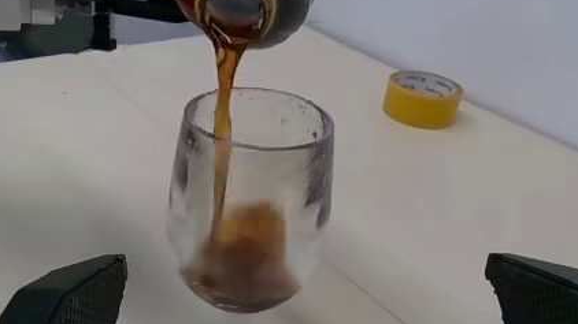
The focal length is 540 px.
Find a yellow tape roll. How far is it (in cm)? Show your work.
Pixel: (421, 100)
Endpoints: (386, 90), (458, 108)
Size in pixels = √((458 - 386)² + (108 - 90)²) = 74 px
Real size ≈ 8.3 cm
Depth = focal length · real size / size in pixels = 540 · 8.3 / 74 = 60.6 cm
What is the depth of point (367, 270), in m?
0.412
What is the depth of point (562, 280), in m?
0.079
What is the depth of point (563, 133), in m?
0.622
